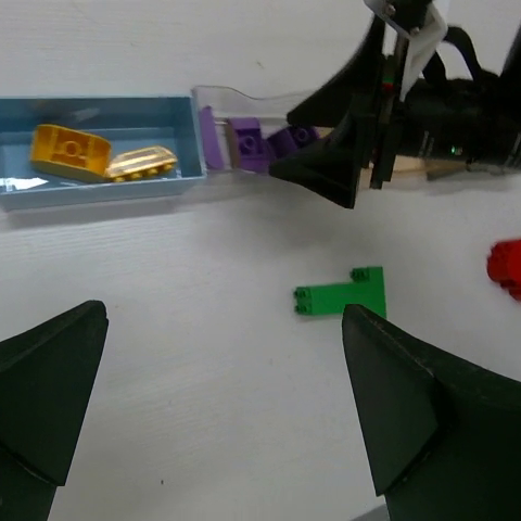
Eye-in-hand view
In order to be centred horizontally, the yellow lego seen at column 65, row 152 would have to be shifted to the right.
Measured along the camera's axes, the move that sends the blue container seen at column 135, row 124 to where the yellow lego seen at column 65, row 152 is comes to 4.6 cm left, 4.0 cm down and 5.1 cm back.
